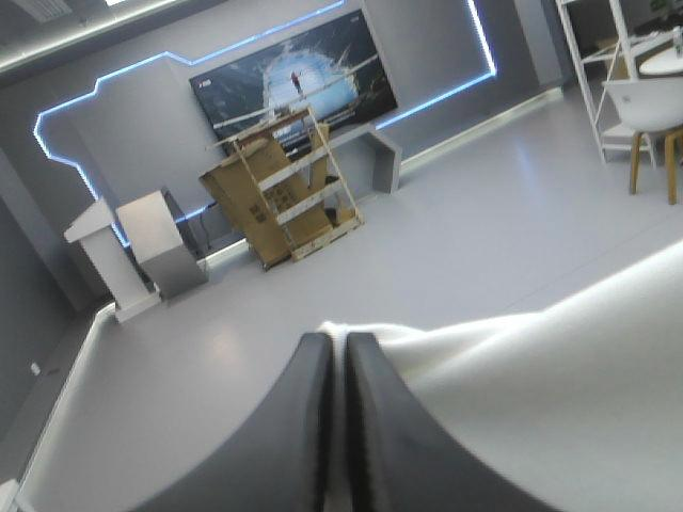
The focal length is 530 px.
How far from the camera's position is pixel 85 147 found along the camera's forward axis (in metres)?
5.457

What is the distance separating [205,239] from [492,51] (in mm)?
3890

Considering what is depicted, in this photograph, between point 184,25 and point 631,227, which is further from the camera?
point 184,25

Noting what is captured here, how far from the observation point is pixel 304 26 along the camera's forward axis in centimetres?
565.3

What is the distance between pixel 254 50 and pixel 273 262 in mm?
2352

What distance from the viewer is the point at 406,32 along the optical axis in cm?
581.5

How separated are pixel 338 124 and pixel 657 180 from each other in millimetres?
3252

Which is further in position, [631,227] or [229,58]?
[229,58]

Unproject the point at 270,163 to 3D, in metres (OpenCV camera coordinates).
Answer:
(-0.587, -0.583, 4.623)

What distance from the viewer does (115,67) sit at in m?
5.481

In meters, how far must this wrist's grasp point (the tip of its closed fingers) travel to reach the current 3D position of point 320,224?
4.770

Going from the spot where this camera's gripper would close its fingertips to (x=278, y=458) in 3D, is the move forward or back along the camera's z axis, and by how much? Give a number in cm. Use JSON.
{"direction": "back", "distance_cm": 5.0}

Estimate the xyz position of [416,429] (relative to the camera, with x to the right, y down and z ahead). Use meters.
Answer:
(0.012, 0.029, 0.078)

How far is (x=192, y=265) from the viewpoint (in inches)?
202.06

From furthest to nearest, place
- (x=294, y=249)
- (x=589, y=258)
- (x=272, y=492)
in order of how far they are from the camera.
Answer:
(x=294, y=249) > (x=589, y=258) > (x=272, y=492)

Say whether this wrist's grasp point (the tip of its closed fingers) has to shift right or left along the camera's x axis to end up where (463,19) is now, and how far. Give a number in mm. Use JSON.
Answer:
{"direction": "right", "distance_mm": 1415}

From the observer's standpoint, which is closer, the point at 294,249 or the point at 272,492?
the point at 272,492

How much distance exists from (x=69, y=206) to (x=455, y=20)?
4611 millimetres

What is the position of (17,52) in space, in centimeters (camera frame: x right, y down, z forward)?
(-298.6, -165.9, 497.9)

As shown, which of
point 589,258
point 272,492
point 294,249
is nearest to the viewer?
point 272,492

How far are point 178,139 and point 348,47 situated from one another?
206.6 centimetres

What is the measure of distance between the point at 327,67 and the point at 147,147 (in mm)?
2078

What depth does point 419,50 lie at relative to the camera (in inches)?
231.36

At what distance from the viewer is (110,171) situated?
5509 millimetres

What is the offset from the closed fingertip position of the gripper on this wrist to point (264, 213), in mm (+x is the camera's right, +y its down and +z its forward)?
(-660, -176, 4605)

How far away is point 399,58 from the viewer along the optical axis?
19.120 feet

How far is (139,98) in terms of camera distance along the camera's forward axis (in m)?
5.509
